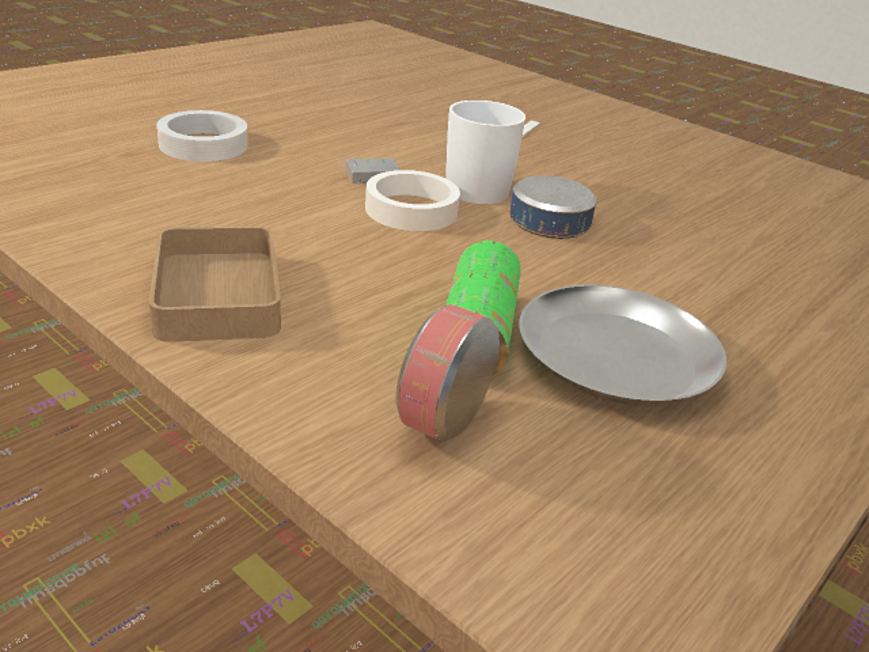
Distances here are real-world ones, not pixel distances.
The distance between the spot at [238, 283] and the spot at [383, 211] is 181 mm.
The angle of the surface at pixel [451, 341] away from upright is 63 deg.
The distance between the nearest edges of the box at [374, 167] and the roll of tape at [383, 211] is 23 mm.
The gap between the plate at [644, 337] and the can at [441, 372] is 46 mm.
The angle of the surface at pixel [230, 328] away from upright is 0 deg.
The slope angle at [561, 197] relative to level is 0 deg.
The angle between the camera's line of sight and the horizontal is 33 deg.
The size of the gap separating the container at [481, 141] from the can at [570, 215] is 18 mm.
